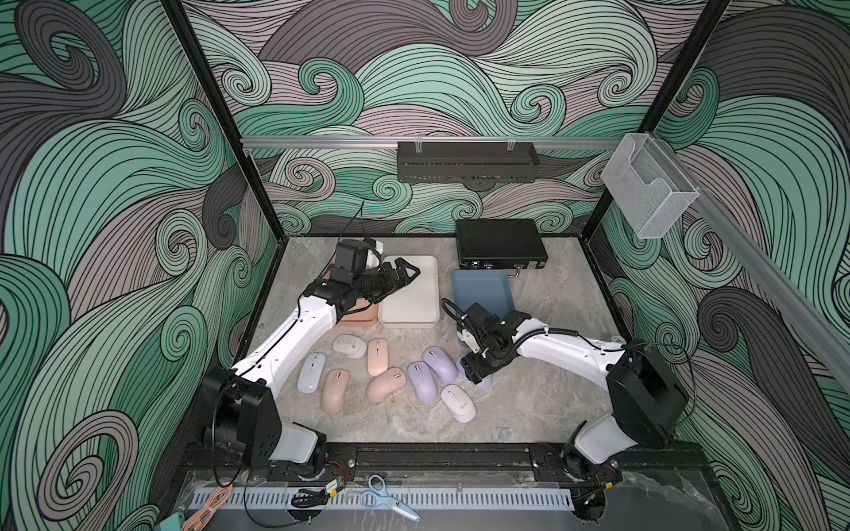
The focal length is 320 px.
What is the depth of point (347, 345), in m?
0.916
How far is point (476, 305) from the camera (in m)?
0.721
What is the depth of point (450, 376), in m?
0.877
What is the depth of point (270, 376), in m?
0.439
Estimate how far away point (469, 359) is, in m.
0.770
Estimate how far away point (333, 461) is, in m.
0.744
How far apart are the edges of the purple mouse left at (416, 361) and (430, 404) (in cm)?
11.4
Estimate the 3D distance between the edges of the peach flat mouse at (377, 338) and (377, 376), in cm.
10.5
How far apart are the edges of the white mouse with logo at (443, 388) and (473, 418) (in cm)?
10.2
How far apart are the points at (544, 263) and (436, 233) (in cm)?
41.6
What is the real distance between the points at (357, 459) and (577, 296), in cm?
81.4
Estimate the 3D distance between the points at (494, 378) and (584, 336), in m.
0.315
